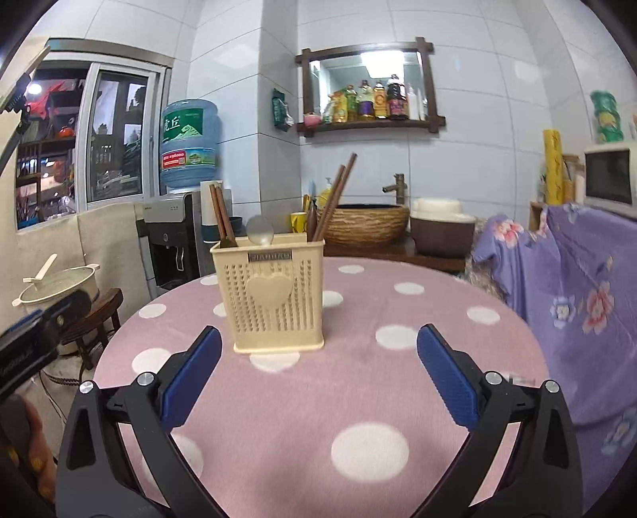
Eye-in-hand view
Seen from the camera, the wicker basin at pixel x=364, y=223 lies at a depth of 0.836 metres.
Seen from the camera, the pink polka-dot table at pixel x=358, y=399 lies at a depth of 0.237 metres.
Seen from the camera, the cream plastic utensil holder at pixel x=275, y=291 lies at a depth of 0.300 metres.
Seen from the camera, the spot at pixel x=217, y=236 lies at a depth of 0.857 metres.
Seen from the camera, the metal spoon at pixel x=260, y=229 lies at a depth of 0.304 metres.
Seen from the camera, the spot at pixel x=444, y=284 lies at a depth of 0.526 metres.
